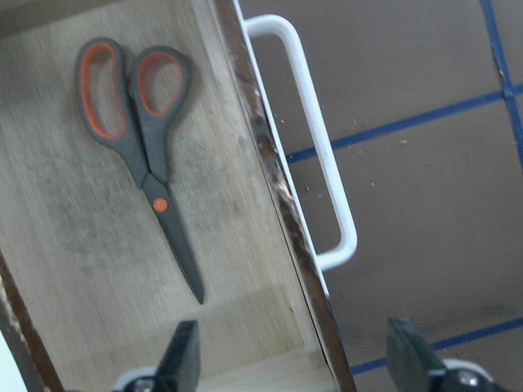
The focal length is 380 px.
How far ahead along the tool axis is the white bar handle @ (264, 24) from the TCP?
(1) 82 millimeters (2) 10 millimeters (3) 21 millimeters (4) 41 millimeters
(1)
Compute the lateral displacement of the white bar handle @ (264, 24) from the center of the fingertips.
Left by 12 millimeters
